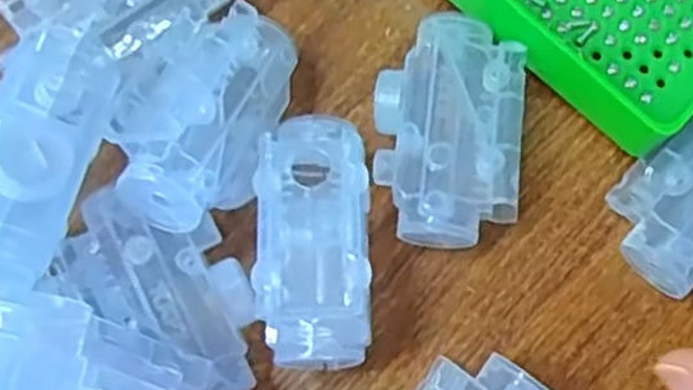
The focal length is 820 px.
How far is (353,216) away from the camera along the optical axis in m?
0.23

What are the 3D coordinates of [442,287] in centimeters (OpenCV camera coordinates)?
(3.1, 2.9, 25.6)

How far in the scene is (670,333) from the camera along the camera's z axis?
24.6 centimetres

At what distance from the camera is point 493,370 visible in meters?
0.23

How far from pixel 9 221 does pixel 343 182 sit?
8.4 centimetres

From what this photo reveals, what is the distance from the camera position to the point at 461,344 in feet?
0.82

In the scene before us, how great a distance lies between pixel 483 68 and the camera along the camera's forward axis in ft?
0.80

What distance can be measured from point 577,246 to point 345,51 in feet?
0.33

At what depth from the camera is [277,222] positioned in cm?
22.7

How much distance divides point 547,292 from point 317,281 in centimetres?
7.8

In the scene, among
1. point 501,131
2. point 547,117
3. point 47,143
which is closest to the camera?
point 47,143

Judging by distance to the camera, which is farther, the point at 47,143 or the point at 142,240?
the point at 142,240

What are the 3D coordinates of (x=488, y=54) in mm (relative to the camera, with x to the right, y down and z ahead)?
(43, -43, 244)

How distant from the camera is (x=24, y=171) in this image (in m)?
0.21

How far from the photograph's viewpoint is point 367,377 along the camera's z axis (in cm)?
25.2

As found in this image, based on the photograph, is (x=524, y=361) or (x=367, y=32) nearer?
(x=524, y=361)

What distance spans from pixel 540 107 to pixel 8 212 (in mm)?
161

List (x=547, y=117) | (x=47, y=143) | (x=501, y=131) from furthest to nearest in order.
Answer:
(x=547, y=117) → (x=501, y=131) → (x=47, y=143)

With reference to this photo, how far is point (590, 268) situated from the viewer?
9.95 inches

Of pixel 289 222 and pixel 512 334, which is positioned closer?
pixel 289 222

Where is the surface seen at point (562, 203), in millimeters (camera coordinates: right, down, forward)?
(70, 3, 259)

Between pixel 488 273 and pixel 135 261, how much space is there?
0.346 feet
